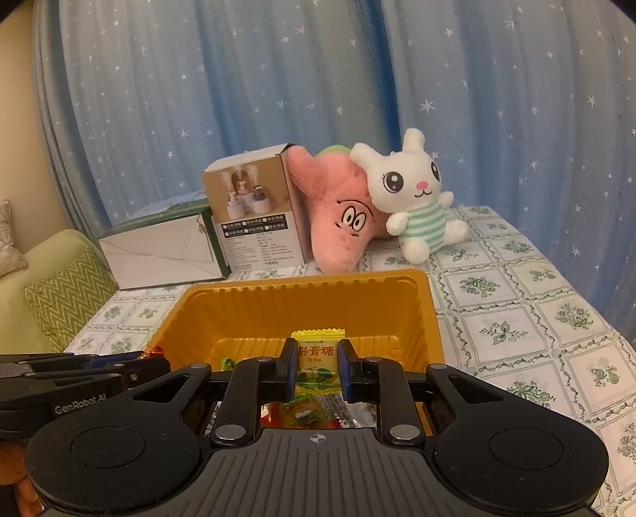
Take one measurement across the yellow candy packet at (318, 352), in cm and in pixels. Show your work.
Real size ≈ 3.2 cm
Opposite edges: (317, 329), (321, 394)
Size in pixels = √((321 − 317)² + (394 − 329)²) = 65 px
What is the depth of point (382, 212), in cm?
45.0
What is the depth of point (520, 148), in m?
0.507
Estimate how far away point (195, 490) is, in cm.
3.8
